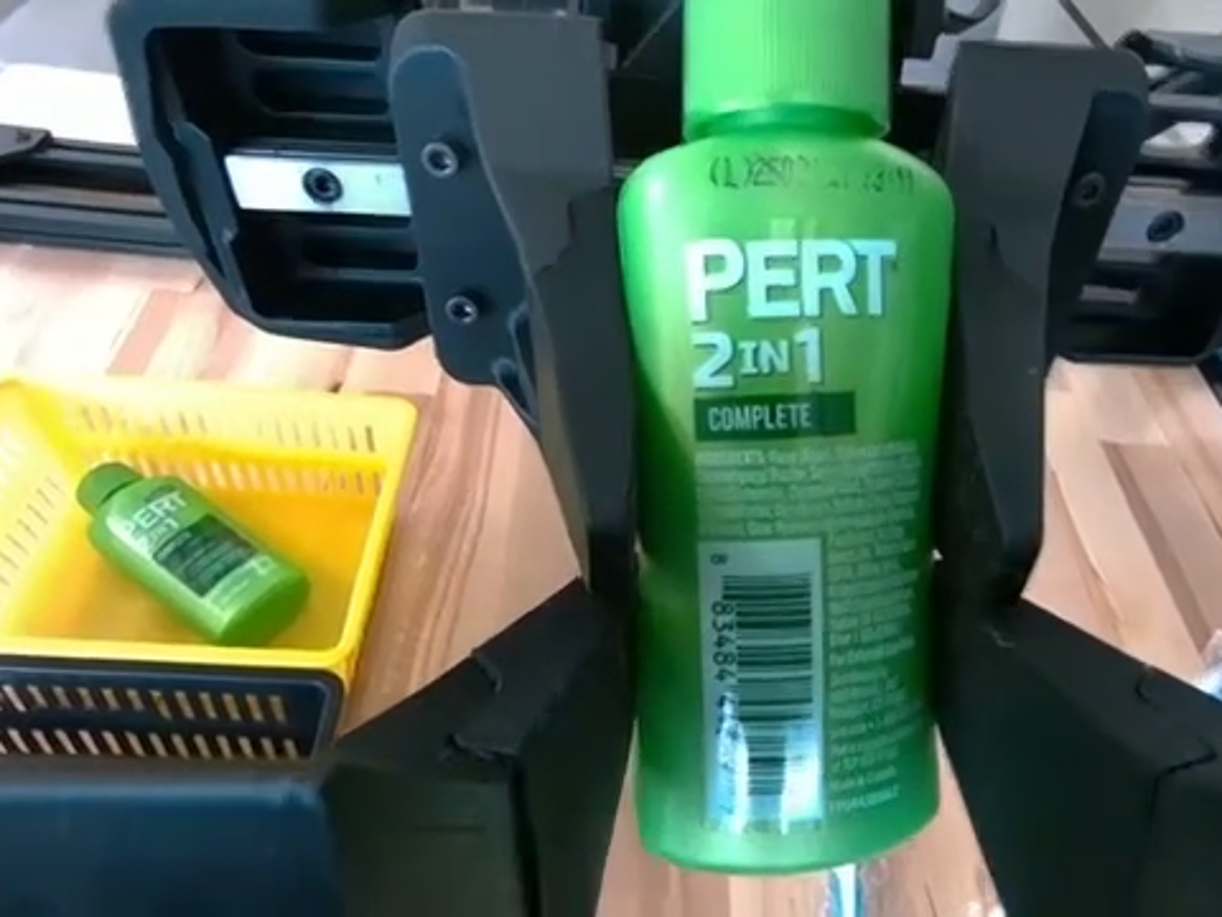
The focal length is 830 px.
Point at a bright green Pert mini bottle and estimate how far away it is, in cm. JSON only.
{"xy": [782, 485], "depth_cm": 8.1}
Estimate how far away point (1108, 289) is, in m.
0.160
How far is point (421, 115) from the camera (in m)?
0.113
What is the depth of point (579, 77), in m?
0.107
